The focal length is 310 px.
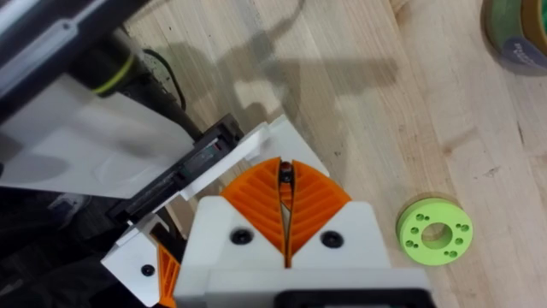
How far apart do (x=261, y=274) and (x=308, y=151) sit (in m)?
0.123

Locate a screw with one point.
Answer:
[285,174]

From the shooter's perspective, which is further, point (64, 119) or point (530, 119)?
point (530, 119)

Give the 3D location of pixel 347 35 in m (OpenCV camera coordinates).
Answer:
(0.079, -0.129, 0.352)

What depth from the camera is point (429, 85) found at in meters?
0.361

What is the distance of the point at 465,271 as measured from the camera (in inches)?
16.51

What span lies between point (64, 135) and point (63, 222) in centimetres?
162.4

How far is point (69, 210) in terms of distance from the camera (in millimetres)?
1421

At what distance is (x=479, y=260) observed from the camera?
0.414 meters

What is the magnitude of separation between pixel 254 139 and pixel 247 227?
0.270 feet

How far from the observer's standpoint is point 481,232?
1.324 feet

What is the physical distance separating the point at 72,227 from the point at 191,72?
1.539 meters

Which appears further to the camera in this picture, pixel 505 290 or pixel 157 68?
pixel 505 290

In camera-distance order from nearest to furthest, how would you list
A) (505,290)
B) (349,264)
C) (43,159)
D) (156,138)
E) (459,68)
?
(349,264)
(43,159)
(156,138)
(459,68)
(505,290)

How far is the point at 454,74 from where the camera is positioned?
35.6cm

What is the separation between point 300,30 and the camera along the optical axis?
353mm

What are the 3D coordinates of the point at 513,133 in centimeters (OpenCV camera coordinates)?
(28.0, -1.9, 37.0)

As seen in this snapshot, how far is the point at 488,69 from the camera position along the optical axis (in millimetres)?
353
